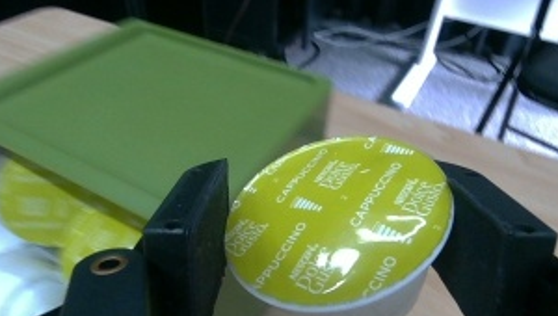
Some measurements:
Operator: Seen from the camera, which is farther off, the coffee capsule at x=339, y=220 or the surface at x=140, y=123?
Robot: The surface at x=140, y=123
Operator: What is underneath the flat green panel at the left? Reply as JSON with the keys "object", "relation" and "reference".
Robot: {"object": "yellow-green and white capsules", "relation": "under", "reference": "flat green panel"}
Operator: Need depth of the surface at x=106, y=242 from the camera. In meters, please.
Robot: About 0.188 m
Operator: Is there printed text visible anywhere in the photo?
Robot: Yes, there is.
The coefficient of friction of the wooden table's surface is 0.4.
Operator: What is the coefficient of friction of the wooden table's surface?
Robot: The table surface's coefficient of friction is 0.4.
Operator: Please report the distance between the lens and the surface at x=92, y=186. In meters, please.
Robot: About 0.143 m
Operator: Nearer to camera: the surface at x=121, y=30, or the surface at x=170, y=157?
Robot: The surface at x=170, y=157
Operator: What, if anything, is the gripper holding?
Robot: A cappuccino capsule.
